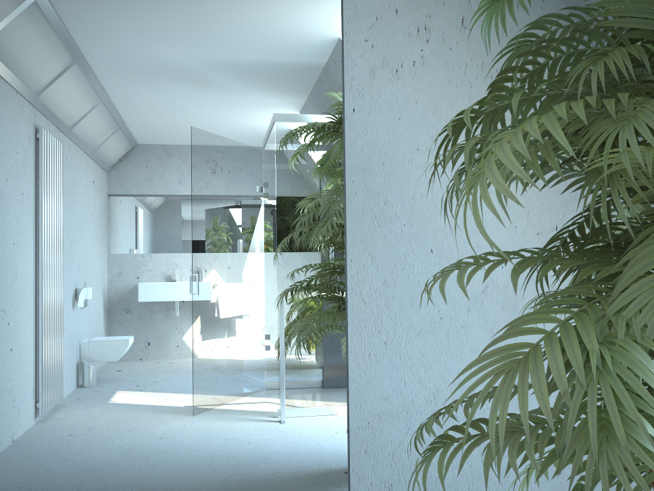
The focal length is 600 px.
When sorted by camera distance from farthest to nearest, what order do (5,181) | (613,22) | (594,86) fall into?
(5,181) > (613,22) > (594,86)

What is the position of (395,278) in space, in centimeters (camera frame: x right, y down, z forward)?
(22, 11, 197)

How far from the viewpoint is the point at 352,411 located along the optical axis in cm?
192

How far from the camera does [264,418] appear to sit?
189 cm

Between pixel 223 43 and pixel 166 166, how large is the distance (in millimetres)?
436

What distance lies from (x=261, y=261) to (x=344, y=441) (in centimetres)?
64

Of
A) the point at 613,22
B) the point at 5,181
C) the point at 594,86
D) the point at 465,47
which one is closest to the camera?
the point at 594,86

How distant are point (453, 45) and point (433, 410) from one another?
122 cm

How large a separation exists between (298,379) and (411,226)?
2.03ft

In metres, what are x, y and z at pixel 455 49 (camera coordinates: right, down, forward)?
(0.43, -0.66, 2.04)

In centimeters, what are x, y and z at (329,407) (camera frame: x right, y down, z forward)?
(1, 52, 193)

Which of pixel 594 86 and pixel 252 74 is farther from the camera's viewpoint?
pixel 252 74

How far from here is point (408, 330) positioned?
77.5 inches

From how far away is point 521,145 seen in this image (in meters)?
0.73

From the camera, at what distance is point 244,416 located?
188 centimetres

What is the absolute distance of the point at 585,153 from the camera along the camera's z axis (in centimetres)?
104

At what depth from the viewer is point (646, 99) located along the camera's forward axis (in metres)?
0.84

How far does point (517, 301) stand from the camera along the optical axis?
6.70 ft

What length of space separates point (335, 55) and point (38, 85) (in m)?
0.92

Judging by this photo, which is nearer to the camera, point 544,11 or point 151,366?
point 151,366

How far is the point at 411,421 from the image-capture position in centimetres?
196

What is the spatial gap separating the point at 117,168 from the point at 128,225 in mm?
177

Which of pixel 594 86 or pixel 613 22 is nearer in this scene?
pixel 594 86
